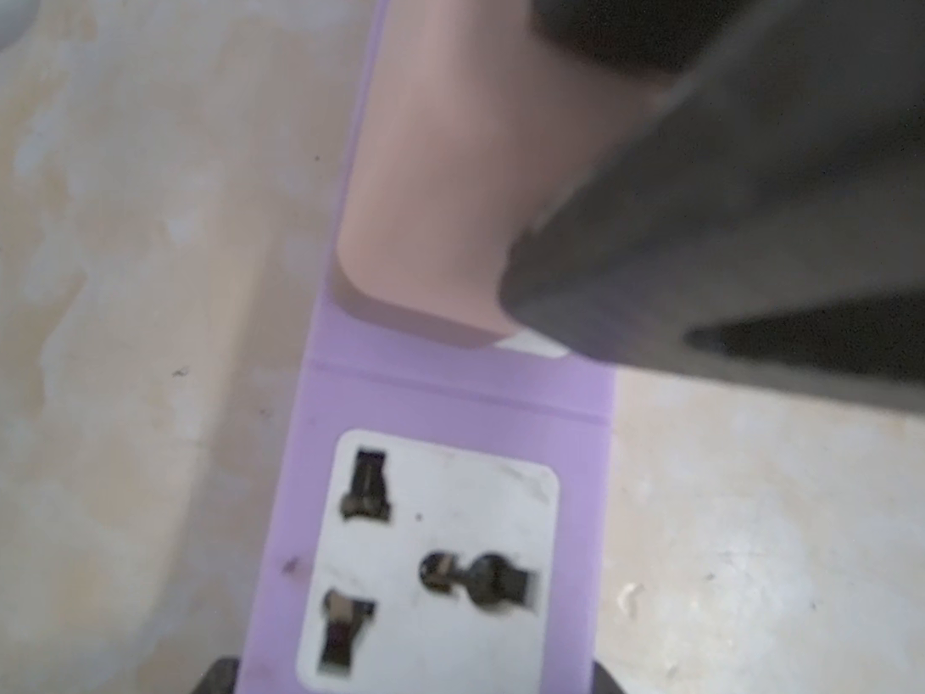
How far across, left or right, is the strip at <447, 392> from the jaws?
right 0.009 meters
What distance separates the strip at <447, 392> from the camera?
0.078 meters
